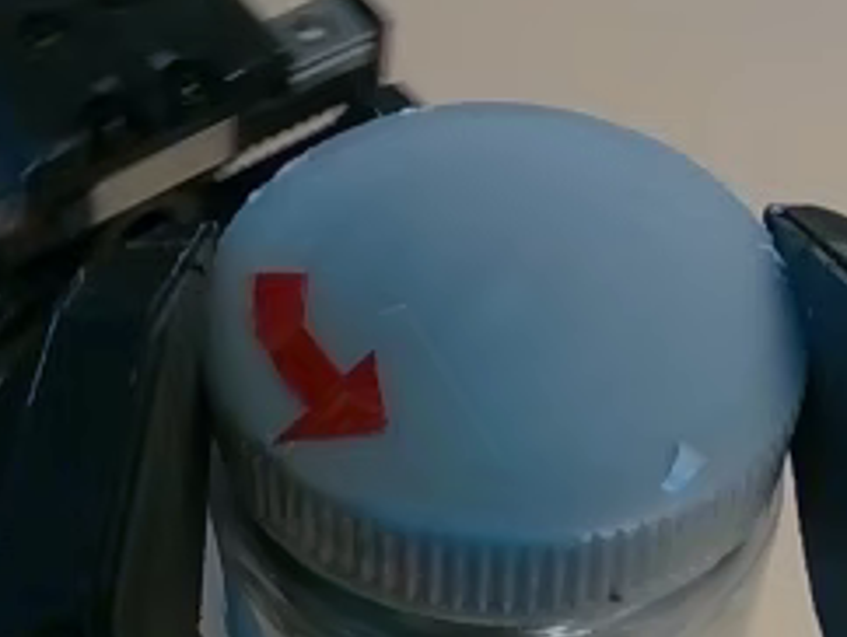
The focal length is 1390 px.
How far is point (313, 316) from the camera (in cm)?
11.3
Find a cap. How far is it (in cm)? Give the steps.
Position in the image: (491, 337)
Opposite edges: (208, 364), (803, 364)
Size in pixels = 803 - 208 = 595 px
Real size ≈ 4.8 cm
Distance = focal length * real size / size in pixels = 1390 * 4.8 / 595 = 11.2 cm
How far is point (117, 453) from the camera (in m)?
0.090
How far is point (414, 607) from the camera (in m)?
0.104
